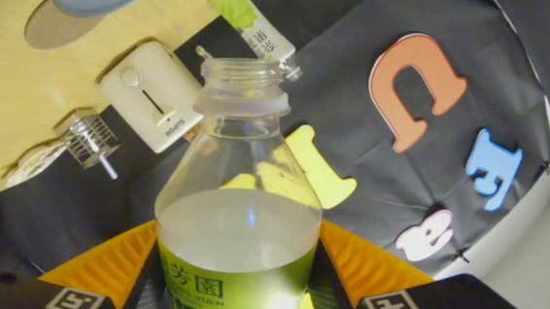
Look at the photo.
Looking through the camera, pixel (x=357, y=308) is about 81 millimeters away.
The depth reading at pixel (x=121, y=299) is 80 millimeters.
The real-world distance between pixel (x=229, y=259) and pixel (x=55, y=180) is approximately 890 millimeters.
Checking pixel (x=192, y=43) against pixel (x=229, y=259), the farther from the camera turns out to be pixel (x=192, y=43).
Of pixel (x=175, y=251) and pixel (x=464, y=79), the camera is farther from pixel (x=464, y=79).
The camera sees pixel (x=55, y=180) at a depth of 744 millimeters.
